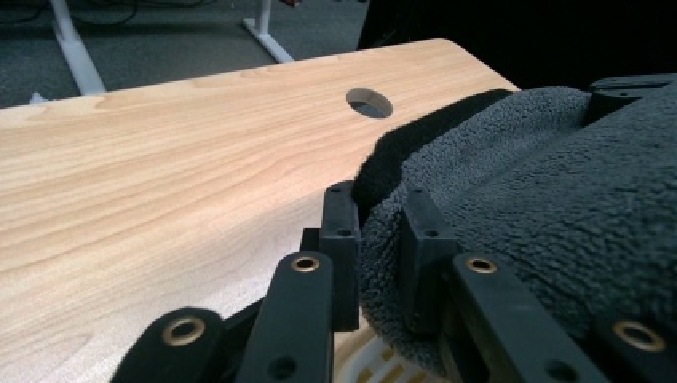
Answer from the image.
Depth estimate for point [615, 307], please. I'd say 0.06 m.
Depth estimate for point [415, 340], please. I'd say 0.09 m.
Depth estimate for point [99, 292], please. I'd say 0.17 m.
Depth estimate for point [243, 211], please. I'd say 0.23 m.
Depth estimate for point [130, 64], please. I'd say 1.23 m.
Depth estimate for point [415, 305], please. I'd say 0.08 m.
